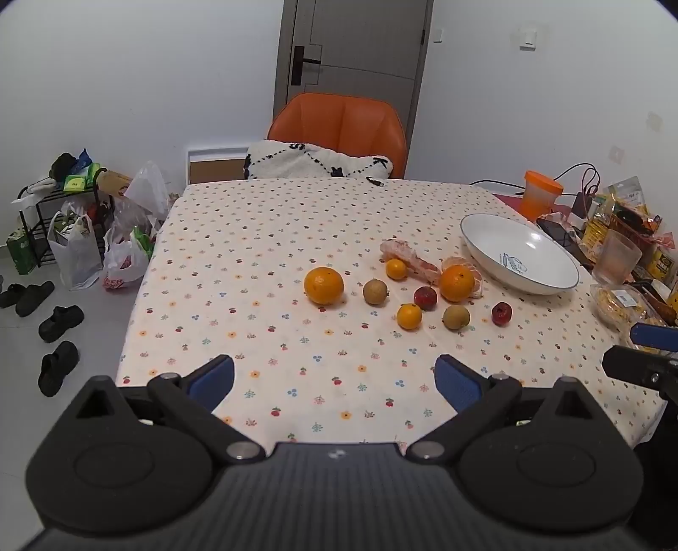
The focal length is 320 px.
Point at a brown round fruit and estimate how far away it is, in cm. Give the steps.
Location: (375, 291)
Edges: (369, 304), (380, 280)
Apparent size = √((380 - 369)² + (304 - 280)²) = 26 px
Actual size ≈ 2.6 cm
Depth = focal length · actual size / apparent size = 320 · 2.6 / 26 = 32.0 cm
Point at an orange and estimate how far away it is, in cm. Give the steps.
Location: (323, 284)
Edges: (309, 271), (337, 299)
Apparent size = √((337 - 309)² + (299 - 271)²) = 40 px
Actual size ≈ 3.9 cm
Depth = focal length · actual size / apparent size = 320 · 3.9 / 40 = 31.2 cm
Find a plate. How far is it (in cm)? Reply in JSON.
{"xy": [514, 251], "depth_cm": 46.2}
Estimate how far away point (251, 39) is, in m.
1.254
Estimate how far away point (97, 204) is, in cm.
131.2
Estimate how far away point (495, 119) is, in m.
1.167
